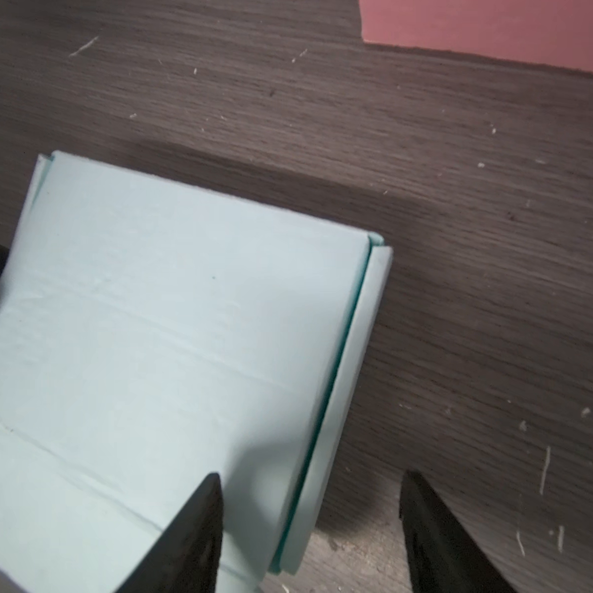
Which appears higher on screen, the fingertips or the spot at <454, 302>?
the spot at <454, 302>
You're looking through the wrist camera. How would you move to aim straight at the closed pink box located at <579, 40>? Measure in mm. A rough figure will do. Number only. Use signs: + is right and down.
91, -112
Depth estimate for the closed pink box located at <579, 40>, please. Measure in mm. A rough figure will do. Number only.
117
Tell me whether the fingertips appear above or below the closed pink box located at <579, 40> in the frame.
below
